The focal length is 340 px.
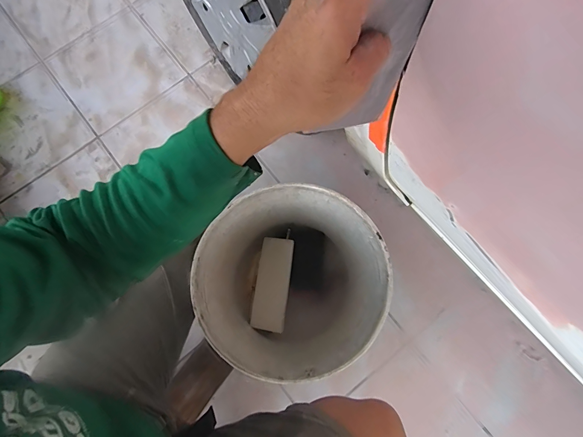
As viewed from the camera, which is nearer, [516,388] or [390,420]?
[390,420]

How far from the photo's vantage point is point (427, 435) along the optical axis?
2.568ft

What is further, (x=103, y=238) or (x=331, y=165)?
(x=331, y=165)

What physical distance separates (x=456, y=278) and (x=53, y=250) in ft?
2.703

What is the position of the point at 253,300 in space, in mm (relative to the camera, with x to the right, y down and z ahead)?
(-84, 182, 749)

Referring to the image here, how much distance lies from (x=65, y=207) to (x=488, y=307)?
0.888 metres

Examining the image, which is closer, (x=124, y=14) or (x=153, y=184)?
(x=153, y=184)

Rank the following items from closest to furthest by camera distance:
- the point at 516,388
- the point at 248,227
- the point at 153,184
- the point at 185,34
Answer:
the point at 153,184
the point at 248,227
the point at 516,388
the point at 185,34

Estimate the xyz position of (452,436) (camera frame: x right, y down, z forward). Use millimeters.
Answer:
(367, 498, 772)

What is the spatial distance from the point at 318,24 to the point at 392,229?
0.725m

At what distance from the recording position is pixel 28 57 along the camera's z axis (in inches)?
40.20

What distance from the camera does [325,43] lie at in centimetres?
20.9

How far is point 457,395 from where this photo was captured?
0.801 metres

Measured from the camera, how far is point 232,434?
20.29 inches

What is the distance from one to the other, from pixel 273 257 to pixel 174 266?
24.0 centimetres

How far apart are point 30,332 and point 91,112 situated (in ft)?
2.816

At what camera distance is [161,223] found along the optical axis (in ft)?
0.905

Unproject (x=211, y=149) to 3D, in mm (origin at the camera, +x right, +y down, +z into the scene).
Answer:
(-58, -50, 243)

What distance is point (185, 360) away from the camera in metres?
0.794

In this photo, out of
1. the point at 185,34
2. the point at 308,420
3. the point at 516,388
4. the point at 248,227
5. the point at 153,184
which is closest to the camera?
the point at 153,184

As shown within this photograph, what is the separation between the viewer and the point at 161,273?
0.549 meters

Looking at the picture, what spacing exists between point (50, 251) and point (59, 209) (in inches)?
1.58

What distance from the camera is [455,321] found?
82.1cm
